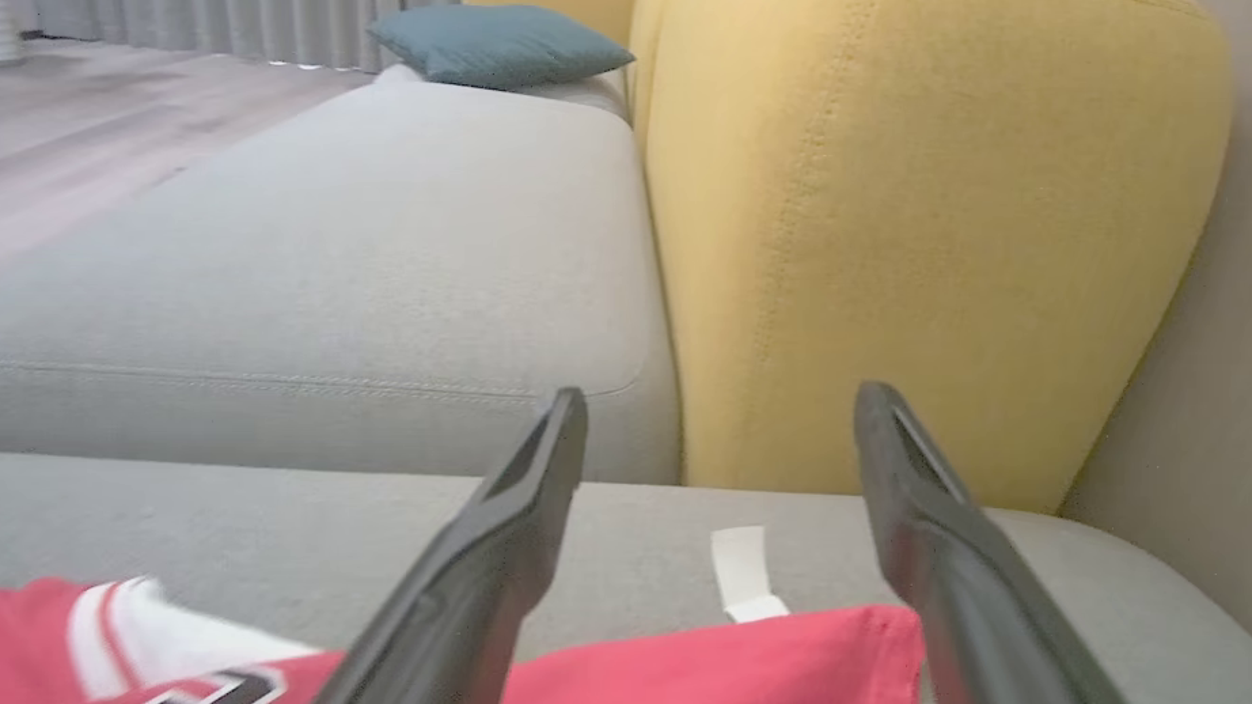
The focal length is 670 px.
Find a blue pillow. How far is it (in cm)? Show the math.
Position in the image: (520, 45)
Opposite edges: (384, 45), (624, 49)
Span in pixels = sqrt((624 - 384)^2 + (49 - 45)^2) = 240 px
Actual span: about 54.3 cm
Depth = focal length * actual span / span in pixels = 670 * 54.3 / 240 = 151.6 cm
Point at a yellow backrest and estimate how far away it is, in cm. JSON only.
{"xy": [930, 90], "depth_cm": 36.3}
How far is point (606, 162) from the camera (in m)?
1.030
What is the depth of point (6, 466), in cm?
31.7
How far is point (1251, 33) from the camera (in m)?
0.436
